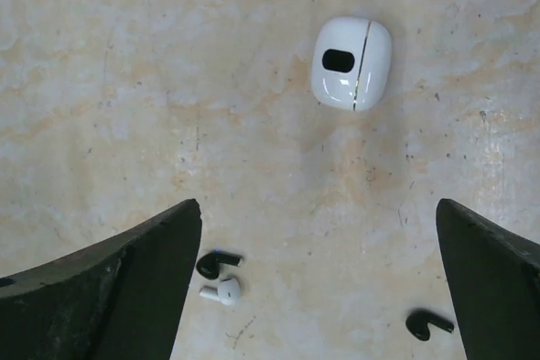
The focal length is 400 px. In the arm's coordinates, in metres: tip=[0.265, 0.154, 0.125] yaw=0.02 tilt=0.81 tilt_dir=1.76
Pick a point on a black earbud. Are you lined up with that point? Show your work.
Black earbud: pixel (208, 264)
Spot straight below the gripper: (351, 172)
Offset right in the image ≈ -0.099 m
Offset up in the image ≈ -0.067 m
Image right, in the arm's axes = (cos(yaw), sin(yaw)) = (cos(0.02), sin(0.02)) = (1.000, 0.020)
Image up, in the arm's axes = (-sin(yaw), cos(yaw)) = (-0.020, 1.000)
Move = offset right × image right + offset up × image up = -0.099 × (1.000, 0.020) + (-0.067) × (-0.020, 1.000) = (-0.098, -0.069) m
New position = tip + move = (0.265, 0.154) + (-0.098, -0.069) = (0.167, 0.085) m
Distance to move = √((-0.098)² + (-0.069)²) = 0.120 m
Lined up (within 0.02 m)? 0.120 ≥ 0.02, so no
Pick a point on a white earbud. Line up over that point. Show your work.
White earbud: pixel (227, 291)
Spot straight below the gripper: (351, 172)
Offset right in the image ≈ -0.084 m
Offset up in the image ≈ -0.084 m
Image right, in the arm's axes = (cos(yaw), sin(yaw)) = (cos(0.02), sin(0.02)) = (1.000, 0.020)
Image up, in the arm's axes = (-sin(yaw), cos(yaw)) = (-0.020, 1.000)
Move = offset right × image right + offset up × image up = -0.084 × (1.000, 0.020) + (-0.084) × (-0.020, 1.000) = (-0.082, -0.086) m
New position = tip + move = (0.265, 0.154) + (-0.082, -0.086) = (0.183, 0.068) m
Distance to move = √((-0.082)² + (-0.086)²) = 0.119 m
Lined up to begin with (within 0.02 m)? 0.119 ≥ 0.02, so no
